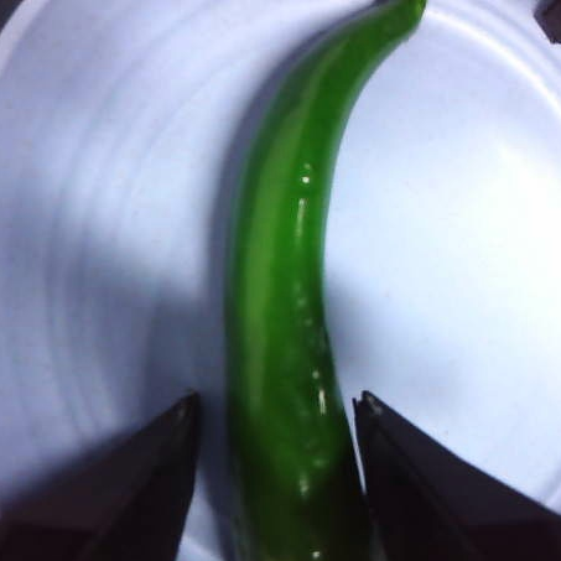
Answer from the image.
Right now, the plate at (493, 248) is 0.083 meters from the gripper tips.
